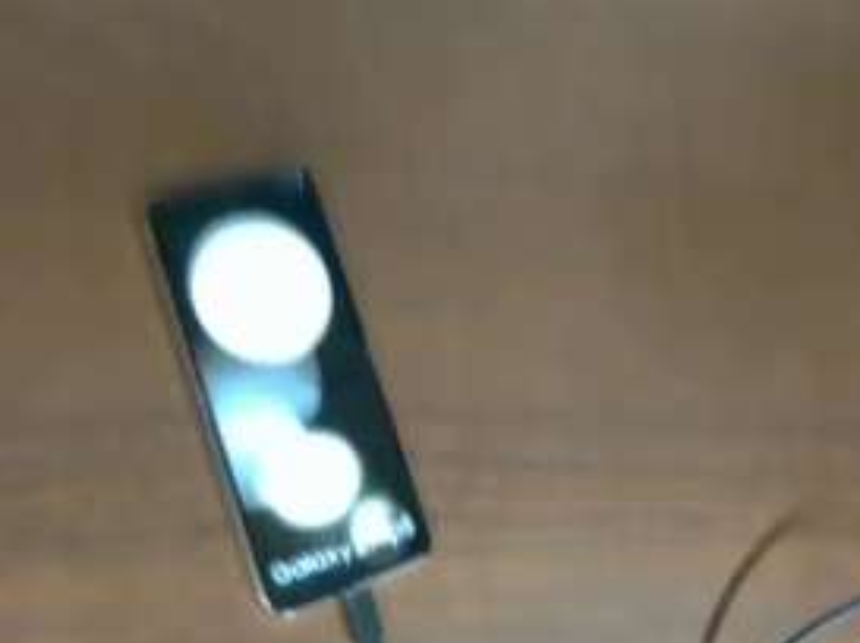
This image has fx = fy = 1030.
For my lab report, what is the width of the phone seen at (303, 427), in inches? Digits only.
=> 2.7
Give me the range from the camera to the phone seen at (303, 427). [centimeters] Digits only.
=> 38.7
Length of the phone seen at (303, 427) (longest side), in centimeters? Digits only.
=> 16.0
